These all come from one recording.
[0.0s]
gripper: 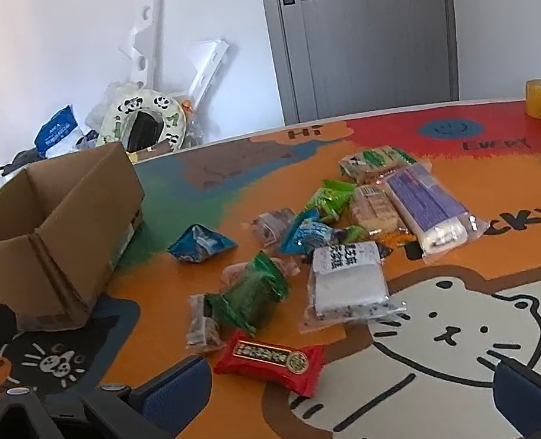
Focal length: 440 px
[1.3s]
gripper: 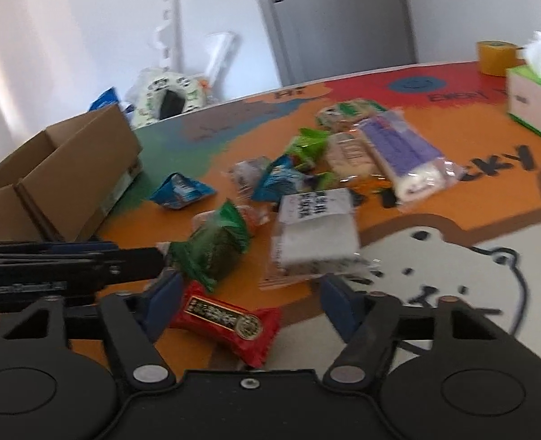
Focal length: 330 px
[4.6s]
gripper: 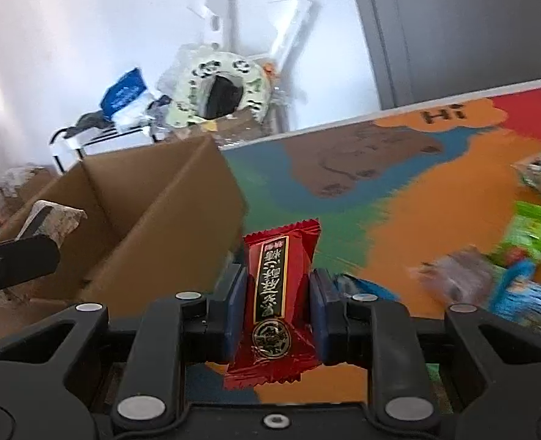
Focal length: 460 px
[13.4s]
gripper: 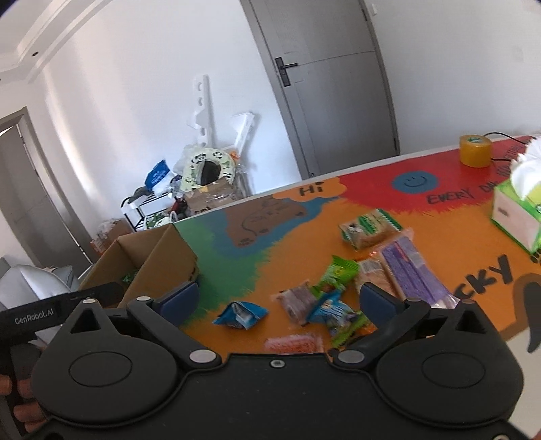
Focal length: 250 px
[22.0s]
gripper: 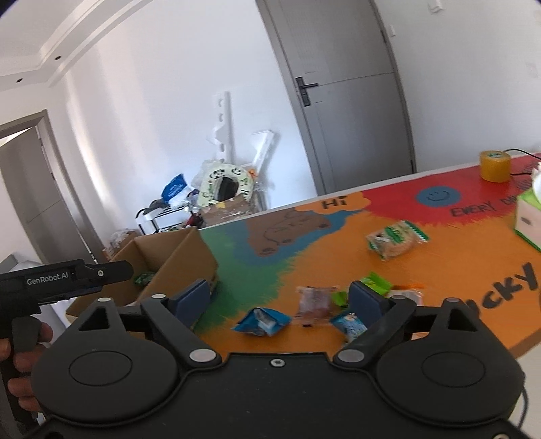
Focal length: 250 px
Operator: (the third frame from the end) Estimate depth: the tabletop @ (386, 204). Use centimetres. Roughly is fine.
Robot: 41
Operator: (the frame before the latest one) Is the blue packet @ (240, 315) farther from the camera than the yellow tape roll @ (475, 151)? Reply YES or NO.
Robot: NO
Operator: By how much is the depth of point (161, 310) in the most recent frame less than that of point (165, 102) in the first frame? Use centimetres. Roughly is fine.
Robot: 172
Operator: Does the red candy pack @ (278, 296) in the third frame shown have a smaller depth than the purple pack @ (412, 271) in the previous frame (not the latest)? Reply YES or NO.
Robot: YES
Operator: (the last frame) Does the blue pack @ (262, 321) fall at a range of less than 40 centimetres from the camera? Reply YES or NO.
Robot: YES
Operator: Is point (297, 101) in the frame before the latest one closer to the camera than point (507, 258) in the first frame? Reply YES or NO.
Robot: NO
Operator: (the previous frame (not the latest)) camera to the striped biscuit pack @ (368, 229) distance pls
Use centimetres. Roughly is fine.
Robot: 35
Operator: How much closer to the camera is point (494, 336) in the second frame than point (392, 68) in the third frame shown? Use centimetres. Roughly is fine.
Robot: 183
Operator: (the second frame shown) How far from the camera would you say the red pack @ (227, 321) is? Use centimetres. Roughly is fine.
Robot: 18
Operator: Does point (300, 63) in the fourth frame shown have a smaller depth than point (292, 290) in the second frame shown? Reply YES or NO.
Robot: NO
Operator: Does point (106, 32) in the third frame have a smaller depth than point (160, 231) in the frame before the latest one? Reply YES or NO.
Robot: NO
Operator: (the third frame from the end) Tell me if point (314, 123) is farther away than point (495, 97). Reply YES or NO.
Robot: YES
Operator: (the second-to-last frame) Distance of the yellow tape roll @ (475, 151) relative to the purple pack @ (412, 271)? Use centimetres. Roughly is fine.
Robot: 37
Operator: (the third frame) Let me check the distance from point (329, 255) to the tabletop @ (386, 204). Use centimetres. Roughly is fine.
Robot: 8
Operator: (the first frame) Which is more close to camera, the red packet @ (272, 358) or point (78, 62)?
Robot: red packet @ (272, 358)
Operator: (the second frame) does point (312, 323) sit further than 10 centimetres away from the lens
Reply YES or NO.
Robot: YES
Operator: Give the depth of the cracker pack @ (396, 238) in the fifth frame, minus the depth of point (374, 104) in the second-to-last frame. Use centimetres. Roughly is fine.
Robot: -140
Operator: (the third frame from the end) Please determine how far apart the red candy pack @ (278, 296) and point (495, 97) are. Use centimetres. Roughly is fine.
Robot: 52
